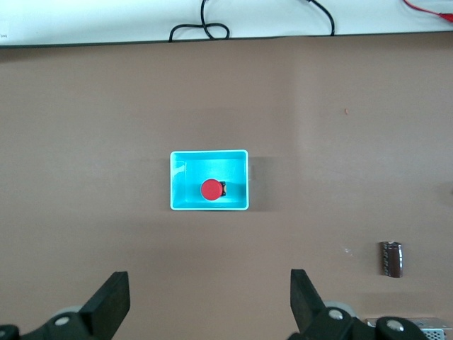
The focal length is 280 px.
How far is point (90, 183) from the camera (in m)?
0.596
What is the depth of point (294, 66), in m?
0.561
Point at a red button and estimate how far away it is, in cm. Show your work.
Location: (211, 188)
Opposite edges: (201, 189), (222, 189)
Size in pixels = 222 - 201 = 21 px
Real size ~ 3.8 cm
Depth = focal length * real size / size in pixels = 280 * 3.8 / 21 = 50.7 cm
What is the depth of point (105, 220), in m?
0.588
